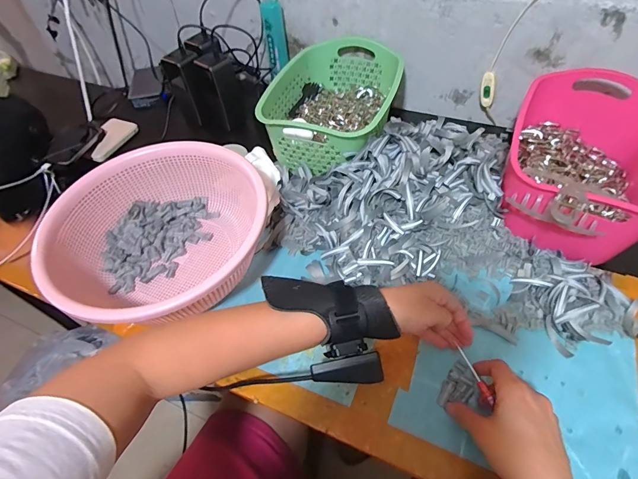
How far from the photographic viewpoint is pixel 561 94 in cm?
56.5

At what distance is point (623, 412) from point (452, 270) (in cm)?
22.6

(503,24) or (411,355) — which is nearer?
(411,355)

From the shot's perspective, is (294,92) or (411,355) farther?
(294,92)

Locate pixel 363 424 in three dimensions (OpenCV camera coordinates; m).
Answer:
(0.047, 0.196, 0.386)

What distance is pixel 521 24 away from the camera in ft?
1.821

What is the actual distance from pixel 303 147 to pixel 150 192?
25.4 centimetres

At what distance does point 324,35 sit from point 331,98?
12.5 cm

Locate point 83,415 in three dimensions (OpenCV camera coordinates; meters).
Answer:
(-0.158, 0.118, 0.244)

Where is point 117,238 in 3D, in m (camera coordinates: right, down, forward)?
(-0.300, -0.001, 0.540)

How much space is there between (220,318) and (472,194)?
0.383 metres

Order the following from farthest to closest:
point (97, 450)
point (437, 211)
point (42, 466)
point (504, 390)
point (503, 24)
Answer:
1. point (503, 24)
2. point (437, 211)
3. point (504, 390)
4. point (97, 450)
5. point (42, 466)

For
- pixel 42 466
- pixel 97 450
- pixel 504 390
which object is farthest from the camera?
pixel 504 390

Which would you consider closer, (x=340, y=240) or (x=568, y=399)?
(x=568, y=399)

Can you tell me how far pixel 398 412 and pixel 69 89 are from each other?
1166 mm

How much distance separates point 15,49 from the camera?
915 mm

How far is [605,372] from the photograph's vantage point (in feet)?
1.322

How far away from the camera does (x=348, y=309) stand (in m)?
0.348

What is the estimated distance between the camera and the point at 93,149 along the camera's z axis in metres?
0.688

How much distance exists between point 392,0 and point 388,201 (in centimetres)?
35.1

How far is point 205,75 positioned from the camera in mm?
661

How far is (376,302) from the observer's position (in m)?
0.354

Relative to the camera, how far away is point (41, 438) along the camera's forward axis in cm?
22.2
